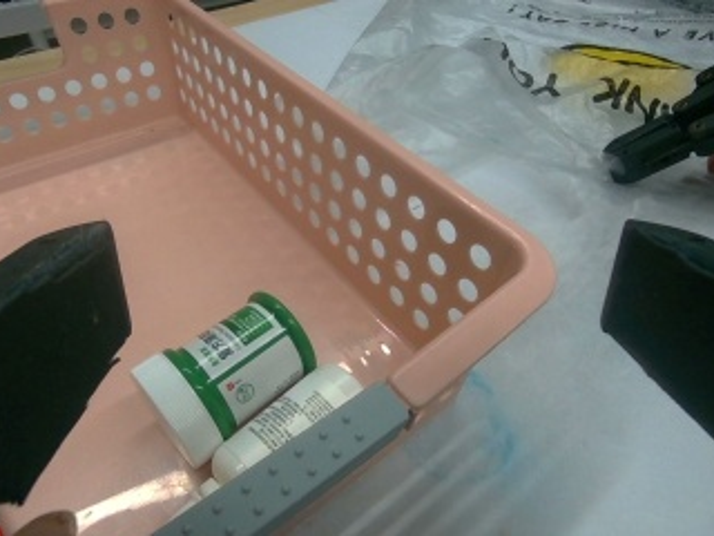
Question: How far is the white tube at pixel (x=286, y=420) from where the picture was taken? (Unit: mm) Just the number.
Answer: 156

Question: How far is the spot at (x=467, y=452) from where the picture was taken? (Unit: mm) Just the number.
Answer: 184

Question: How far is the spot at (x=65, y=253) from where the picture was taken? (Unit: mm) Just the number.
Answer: 70

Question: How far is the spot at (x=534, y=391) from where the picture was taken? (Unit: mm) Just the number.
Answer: 203

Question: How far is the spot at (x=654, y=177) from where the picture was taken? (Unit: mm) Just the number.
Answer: 308

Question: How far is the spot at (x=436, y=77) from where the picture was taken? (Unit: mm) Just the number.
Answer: 383

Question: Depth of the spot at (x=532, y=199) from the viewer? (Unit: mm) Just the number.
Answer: 288

